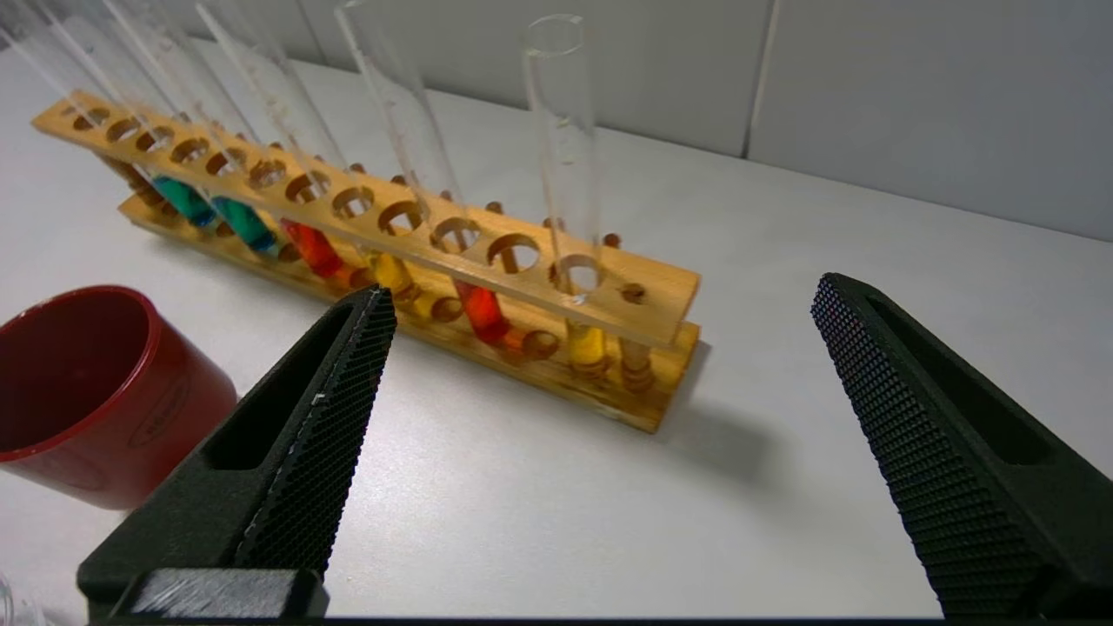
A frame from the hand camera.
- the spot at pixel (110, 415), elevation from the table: 9 cm
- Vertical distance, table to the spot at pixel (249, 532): 19 cm
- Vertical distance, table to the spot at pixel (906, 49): 9 cm
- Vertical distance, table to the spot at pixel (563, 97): 17 cm
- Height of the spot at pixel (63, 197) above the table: 0 cm
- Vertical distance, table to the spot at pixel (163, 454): 5 cm
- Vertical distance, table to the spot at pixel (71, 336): 7 cm
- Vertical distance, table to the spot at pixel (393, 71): 17 cm
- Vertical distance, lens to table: 26 cm
